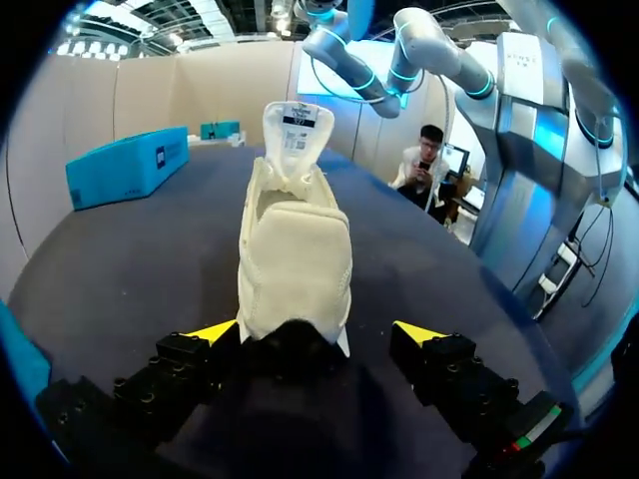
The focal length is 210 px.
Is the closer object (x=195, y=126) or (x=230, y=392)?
(x=230, y=392)

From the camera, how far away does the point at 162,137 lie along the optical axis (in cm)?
38.1

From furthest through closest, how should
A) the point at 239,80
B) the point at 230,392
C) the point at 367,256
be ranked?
the point at 239,80, the point at 367,256, the point at 230,392

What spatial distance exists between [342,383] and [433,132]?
5.407 feet

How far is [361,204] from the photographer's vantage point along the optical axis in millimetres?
431

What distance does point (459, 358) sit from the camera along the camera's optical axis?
2.38 inches

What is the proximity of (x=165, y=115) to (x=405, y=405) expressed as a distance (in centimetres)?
305.7

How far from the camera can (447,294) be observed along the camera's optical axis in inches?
8.97

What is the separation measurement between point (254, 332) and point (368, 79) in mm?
713

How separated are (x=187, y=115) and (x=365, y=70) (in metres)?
2.433

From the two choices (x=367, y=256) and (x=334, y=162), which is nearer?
(x=367, y=256)

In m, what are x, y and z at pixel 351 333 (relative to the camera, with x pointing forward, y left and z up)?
(0.175, -0.030, -0.080)

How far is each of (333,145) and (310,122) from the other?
2.183 metres

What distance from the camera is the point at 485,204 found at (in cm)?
57.4

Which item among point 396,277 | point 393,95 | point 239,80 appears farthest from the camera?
point 239,80

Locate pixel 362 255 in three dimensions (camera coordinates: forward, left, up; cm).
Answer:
(27.6, -6.0, -1.5)

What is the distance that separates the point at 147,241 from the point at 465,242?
2111mm

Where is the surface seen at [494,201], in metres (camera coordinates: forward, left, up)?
(0.513, -0.594, 0.146)

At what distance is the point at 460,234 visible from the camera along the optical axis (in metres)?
1.627

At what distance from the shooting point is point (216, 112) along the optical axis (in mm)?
1883

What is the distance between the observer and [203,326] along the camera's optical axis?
15.6 cm

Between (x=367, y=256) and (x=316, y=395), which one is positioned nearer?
(x=316, y=395)

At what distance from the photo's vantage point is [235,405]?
107 mm
